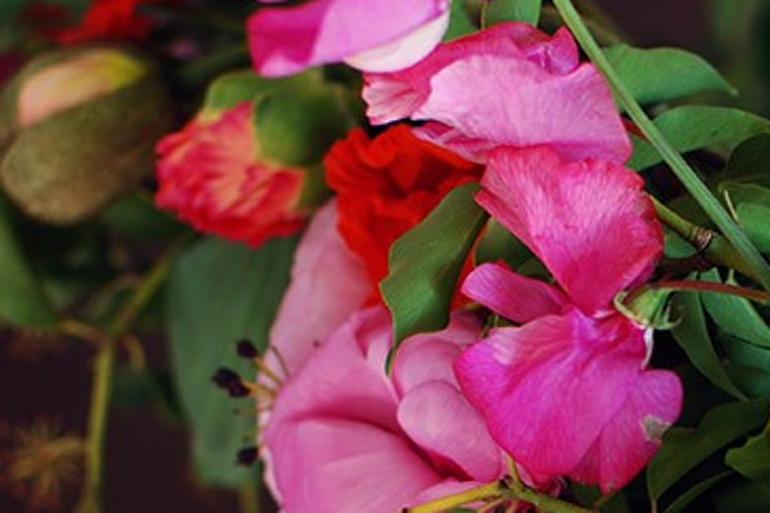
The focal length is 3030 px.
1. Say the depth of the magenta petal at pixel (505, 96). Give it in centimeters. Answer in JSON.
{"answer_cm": 47.0}
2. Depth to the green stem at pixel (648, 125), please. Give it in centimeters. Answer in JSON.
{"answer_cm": 46.5}
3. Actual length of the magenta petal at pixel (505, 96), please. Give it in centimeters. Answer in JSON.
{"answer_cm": 3.9}
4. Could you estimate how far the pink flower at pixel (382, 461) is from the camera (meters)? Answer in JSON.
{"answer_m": 0.508}
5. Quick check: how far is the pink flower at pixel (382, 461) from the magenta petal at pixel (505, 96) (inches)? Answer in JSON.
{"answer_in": 2.7}
